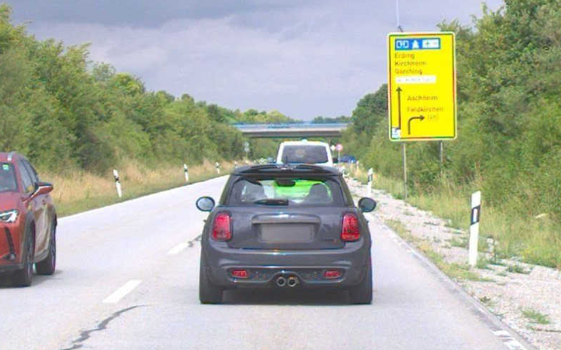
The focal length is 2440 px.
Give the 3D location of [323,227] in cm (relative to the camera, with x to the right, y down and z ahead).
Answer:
(41, 50, 2334)

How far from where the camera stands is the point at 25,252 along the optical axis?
92.0ft

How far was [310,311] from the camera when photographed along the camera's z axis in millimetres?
22228

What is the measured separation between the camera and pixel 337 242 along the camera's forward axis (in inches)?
913

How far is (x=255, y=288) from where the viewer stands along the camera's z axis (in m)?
25.7

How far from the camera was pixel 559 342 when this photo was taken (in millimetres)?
19507

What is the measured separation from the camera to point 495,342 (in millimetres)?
18756

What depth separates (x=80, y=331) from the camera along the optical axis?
1998 centimetres

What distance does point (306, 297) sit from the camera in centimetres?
2450

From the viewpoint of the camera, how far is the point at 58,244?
28.3 meters
